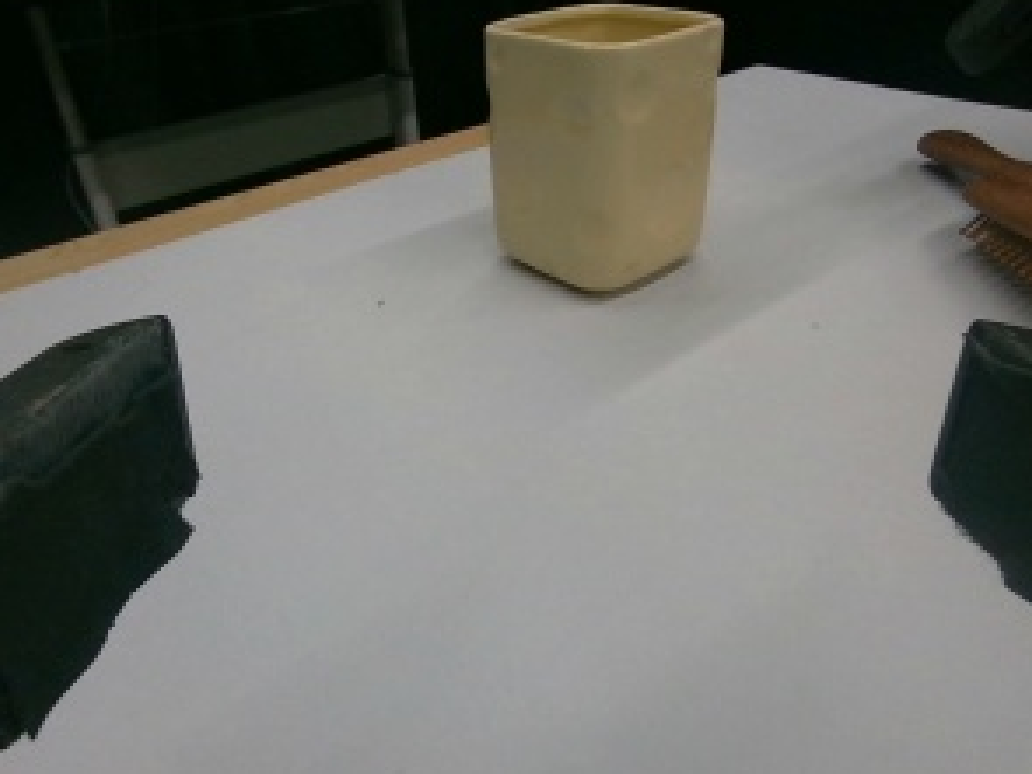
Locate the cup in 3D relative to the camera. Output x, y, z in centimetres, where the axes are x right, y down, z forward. (3.4, -11.6, 28.8)
